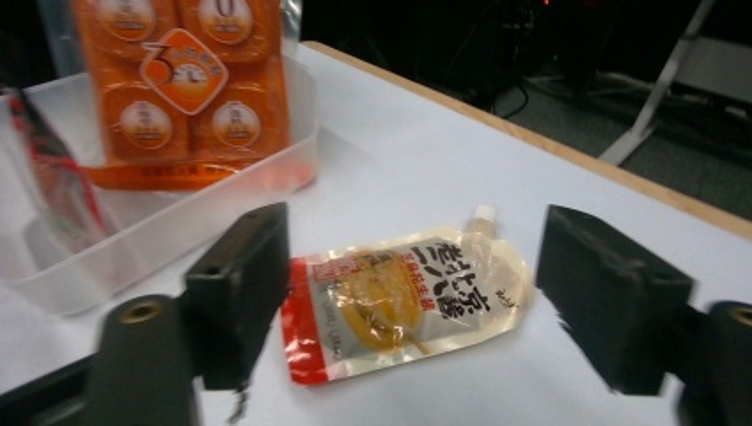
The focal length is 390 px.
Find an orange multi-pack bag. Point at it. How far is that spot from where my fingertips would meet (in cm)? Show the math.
Where the fingertips would meet: at (405, 235), depth ≈ 11.2 cm
Orange multi-pack bag: at (183, 55), depth ≈ 28.6 cm
Forward = object depth − fingertip depth = 28.6 − 11.2 = 17.4 cm
Right of the fingertips ≈ -15.2 cm
Down from the fingertips ≈ -12.4 cm
Distance = √(forward² + right² + down²) = √(17.4² + (-15.2)² + (-12.4)²) = 26.2 cm
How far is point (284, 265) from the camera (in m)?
0.095
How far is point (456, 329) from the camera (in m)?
0.228
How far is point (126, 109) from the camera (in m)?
0.294
